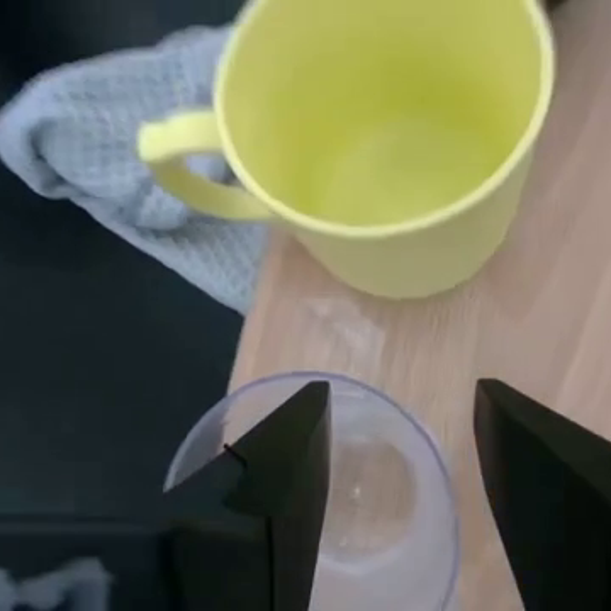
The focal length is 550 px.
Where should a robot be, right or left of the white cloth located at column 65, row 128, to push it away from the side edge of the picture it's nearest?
left
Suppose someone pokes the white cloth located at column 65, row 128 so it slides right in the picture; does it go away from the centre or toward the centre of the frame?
toward the centre
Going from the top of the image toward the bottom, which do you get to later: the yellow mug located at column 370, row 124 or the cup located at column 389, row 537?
the cup
